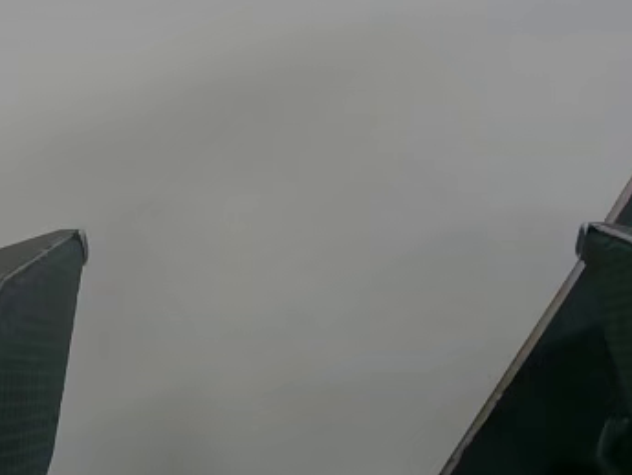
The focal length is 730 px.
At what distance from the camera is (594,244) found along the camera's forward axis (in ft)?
0.331

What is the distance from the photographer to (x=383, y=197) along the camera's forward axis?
134 mm

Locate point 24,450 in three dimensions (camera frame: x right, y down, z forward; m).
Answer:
(-0.030, 0.022, 0.073)

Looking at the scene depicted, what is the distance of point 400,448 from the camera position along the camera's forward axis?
0.392 ft

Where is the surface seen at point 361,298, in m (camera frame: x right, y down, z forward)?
(0.007, 0.010, 0.128)

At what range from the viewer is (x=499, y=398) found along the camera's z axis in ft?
0.402

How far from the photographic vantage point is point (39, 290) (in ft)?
0.262

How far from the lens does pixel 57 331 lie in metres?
0.086

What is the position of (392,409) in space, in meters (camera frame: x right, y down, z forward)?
(0.012, 0.028, 0.121)

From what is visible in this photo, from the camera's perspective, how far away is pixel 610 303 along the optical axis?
9.7 cm

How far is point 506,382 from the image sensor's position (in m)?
0.123

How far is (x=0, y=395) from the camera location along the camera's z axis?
0.067 m
